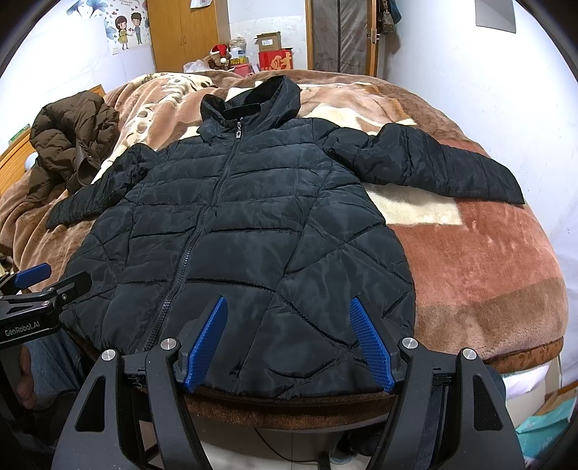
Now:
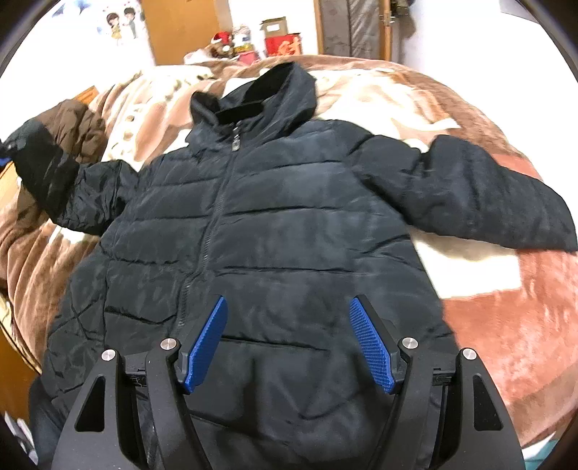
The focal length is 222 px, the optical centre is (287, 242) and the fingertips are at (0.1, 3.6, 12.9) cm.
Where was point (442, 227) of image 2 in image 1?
[383, 178]
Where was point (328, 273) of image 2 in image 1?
[303, 197]
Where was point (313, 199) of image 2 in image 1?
[293, 163]
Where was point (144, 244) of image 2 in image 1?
[168, 194]
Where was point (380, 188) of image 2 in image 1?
[338, 155]
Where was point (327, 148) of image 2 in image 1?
[305, 135]
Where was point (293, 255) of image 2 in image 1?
[279, 189]
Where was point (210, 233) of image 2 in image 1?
[221, 183]
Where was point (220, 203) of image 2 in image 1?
[228, 168]
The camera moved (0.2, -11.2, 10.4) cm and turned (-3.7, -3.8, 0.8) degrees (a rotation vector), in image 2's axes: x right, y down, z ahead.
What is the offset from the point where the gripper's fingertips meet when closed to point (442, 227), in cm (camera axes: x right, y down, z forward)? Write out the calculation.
Match in image 1: (383, 178)
Lens distortion: too large to triangulate
Estimated depth ≈ 21.0 cm
Right of the camera ≈ 17.9 cm
Down from the camera ≈ -1.7 cm
Offset = (right, down, depth) - fingertips = (17.9, -1.7, 21.0) - (0.1, 3.6, 12.9) = (17.8, -5.3, 8.1) cm
Would the fingertips close on that exact spot? no
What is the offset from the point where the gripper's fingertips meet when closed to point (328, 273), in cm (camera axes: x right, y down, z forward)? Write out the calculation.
Match in image 1: (303, 197)
Lens distortion: small
Corrected for the turn = (303, 197) rotated by (3.7, 3.8, -0.8) degrees = (318, 181)
Parallax in y = 181 - 273 = -92 px
Pixels from centre = 181 - 242 = -61 px
Depth = (focal length × move down - pixels from centre × move ahead) / parallax = (222 × (-11.2) - (-61) × 10.4) / (-92) = (-2486.4 - (-634.4)) / (-92) = -1852 / (-92) = 20.1 cm
Right of the camera = (x - centre x) × depth / focal length = (328 - 287) × 20.1 / 222 = 3.7 cm
Down from the camera = (y - centre y) × depth / focal length = (273 - 242) × 20.1 / 222 = 2.8 cm
Offset = (right, down, depth) - fingertips = (3.7, 2.8, 20.1) - (0.1, 3.6, 12.9) = (3.6, -0.8, 7.2) cm
Would the fingertips close on that exact spot? no
